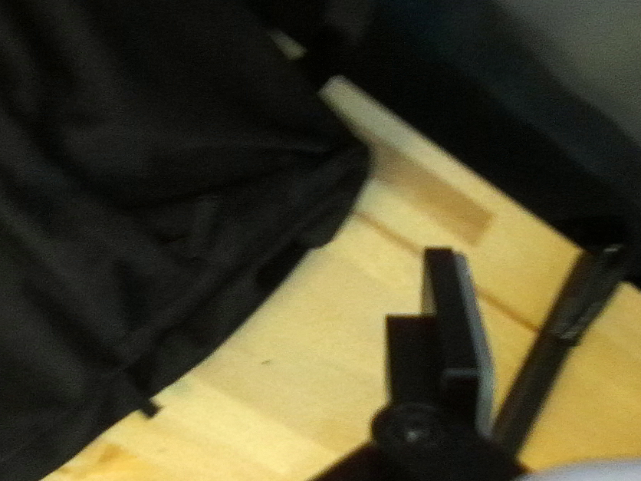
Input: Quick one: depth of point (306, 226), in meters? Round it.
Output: About 0.46 meters from the camera.
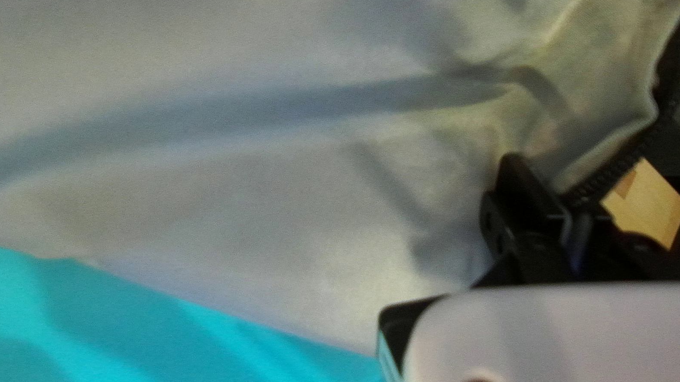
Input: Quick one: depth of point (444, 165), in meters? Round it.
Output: About 0.15 meters from the camera.
